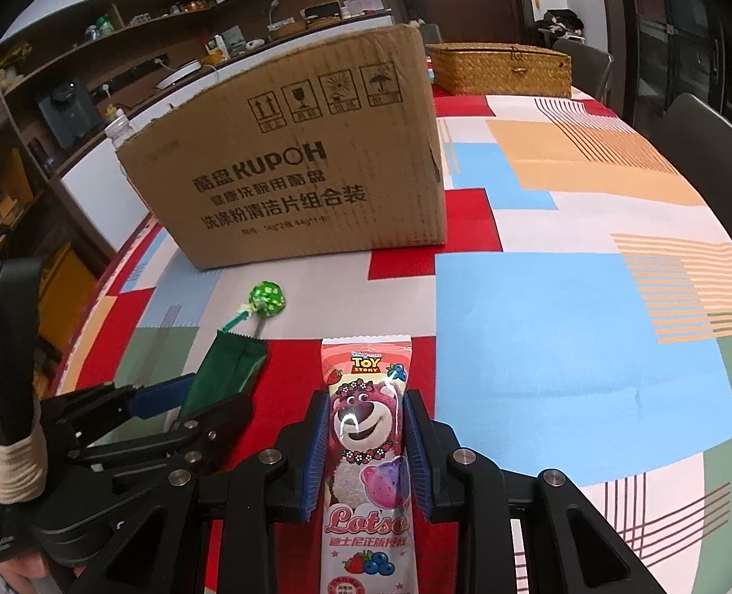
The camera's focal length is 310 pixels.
(1) how far between the pink Lotso pack at pixel (367, 451) and the spot at pixel (117, 431)
A rough figure will do.
Solution: 24 cm
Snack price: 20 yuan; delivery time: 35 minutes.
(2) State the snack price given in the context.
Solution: The snack price is 20 yuan.
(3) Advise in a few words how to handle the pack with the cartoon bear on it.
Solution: Grip gently, avoid crushing it.
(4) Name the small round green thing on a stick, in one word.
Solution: Lollipop
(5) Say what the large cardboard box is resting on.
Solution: The cardboard box is on a table covered with a colorful patchwork-style tablecloth.
(6) Quick one: depth of the spot at pixel (333, 103)? A rough figure will do.
Solution: 14 cm
